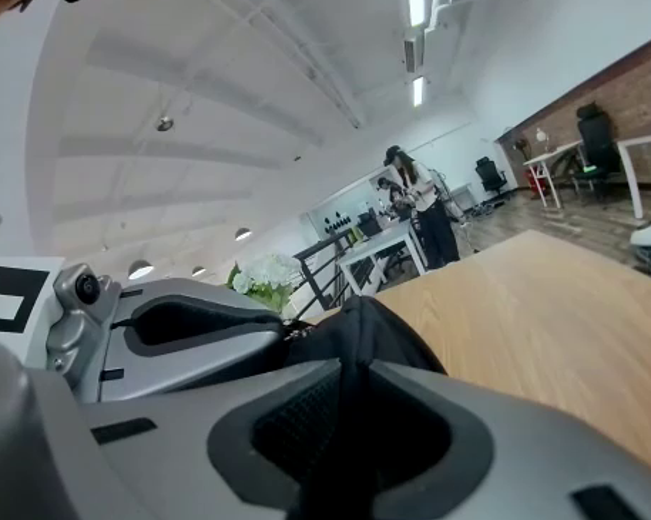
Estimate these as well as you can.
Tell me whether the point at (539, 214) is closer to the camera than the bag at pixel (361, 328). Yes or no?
No.

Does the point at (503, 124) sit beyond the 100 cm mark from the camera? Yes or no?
Yes.

